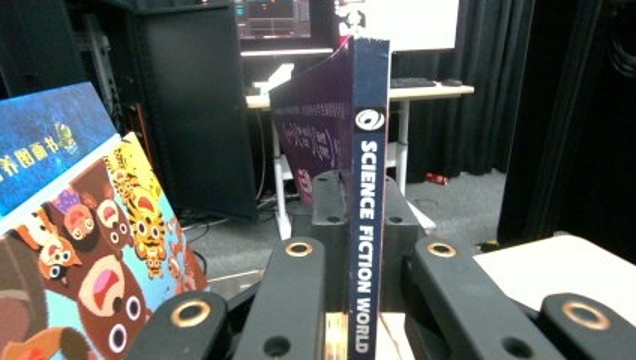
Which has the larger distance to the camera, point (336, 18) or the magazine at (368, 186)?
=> point (336, 18)
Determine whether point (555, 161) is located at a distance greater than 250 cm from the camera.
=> No.
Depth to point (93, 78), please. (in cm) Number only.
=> 147.4
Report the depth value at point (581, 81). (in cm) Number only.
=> 115.0
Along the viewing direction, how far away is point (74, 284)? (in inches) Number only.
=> 4.9
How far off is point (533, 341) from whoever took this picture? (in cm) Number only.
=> 4.8
